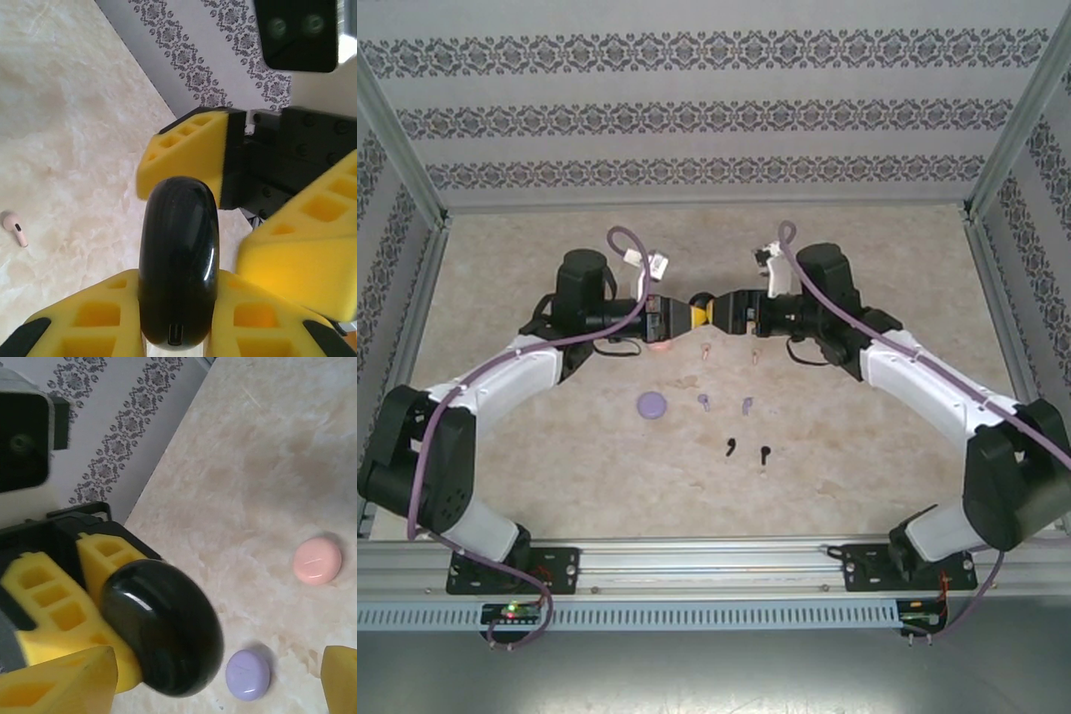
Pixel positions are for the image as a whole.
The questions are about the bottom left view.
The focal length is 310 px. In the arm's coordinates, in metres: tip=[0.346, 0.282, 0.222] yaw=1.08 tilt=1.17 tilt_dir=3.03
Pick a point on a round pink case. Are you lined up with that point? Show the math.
Round pink case: at (318, 560)
Going straight down, the gripper lands at: (219, 661)
Gap right in the image ≈ -0.033 m (as if seen from straight overhead; perspective puts the point's pixel right of the landing spot)
Gap up in the image ≈ 0.127 m
Image right, in the arm's axes = (cos(yaw), sin(yaw)) = (cos(1.08), sin(1.08)) = (0.471, 0.882)
Image up, in the arm's axes = (-sin(yaw), cos(yaw)) = (-0.882, 0.471)
Move = gap right × image right + gap up × image up = -0.033 × (0.471, 0.882) + 0.127 × (-0.882, 0.471) = (-0.128, 0.031) m
New position = tip + move = (0.346, 0.282) + (-0.128, 0.031) = (0.218, 0.313) m
Distance to move = √((-0.128)² + 0.031²) = 0.132 m
Lined up (within 0.02 m)? 0.132 ≥ 0.02, so no
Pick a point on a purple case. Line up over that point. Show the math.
Purple case: at (248, 674)
Going straight down, the gripper lands at: (219, 661)
Gap right in the image ≈ -0.125 m (as if seen from straight overhead; perspective puts the point's pixel right of the landing spot)
Gap up in the image ≈ 0.035 m (as if seen from straight overhead; perspective puts the point's pixel below the landing spot)
Image right, in the arm's axes = (cos(yaw), sin(yaw)) = (cos(1.08), sin(1.08)) = (0.471, 0.882)
Image up, in the arm's axes = (-sin(yaw), cos(yaw)) = (-0.882, 0.471)
Move = gap right × image right + gap up × image up = -0.125 × (0.471, 0.882) + 0.035 × (-0.882, 0.471) = (-0.090, -0.094) m
New position = tip + move = (0.346, 0.282) + (-0.090, -0.094) = (0.256, 0.188) m
Distance to move = √((-0.090)² + (-0.094)²) = 0.130 m
Lined up to begin with (within 0.02 m)? 0.130 ≥ 0.02, so no
